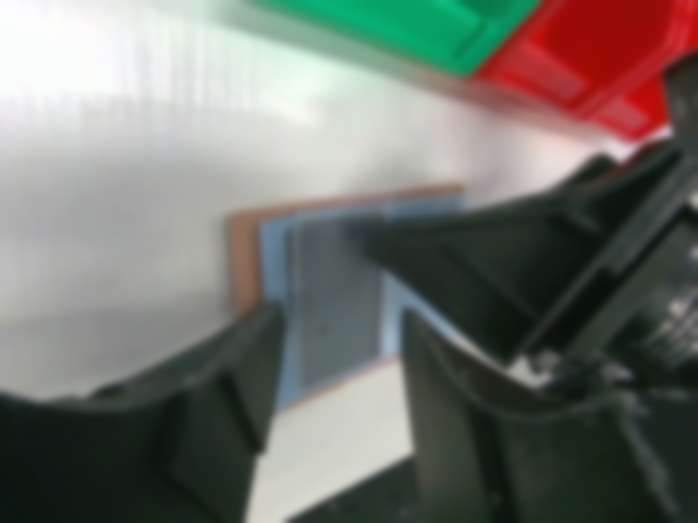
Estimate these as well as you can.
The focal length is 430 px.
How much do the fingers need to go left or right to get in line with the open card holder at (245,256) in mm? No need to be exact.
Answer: 40 mm left
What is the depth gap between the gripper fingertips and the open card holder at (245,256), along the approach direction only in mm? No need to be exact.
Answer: Around 39 mm
